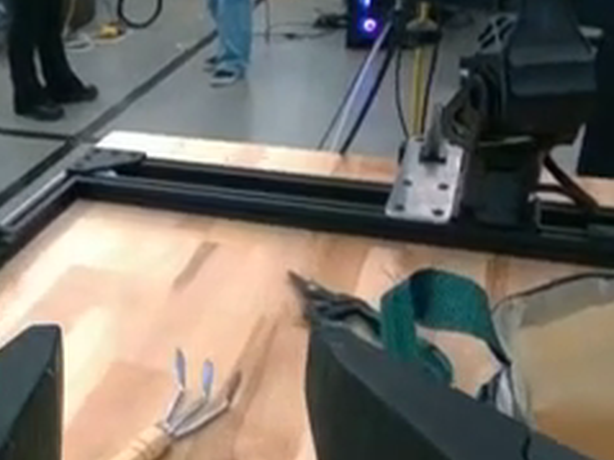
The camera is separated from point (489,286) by 658 millimeters.
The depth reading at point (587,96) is 640 millimeters.
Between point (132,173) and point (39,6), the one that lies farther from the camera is point (39,6).
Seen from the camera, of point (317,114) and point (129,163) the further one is point (317,114).
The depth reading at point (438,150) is 770 millimeters.
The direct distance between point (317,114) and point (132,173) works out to 2840 millimeters.
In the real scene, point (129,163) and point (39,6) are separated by 2855 millimeters, point to point.
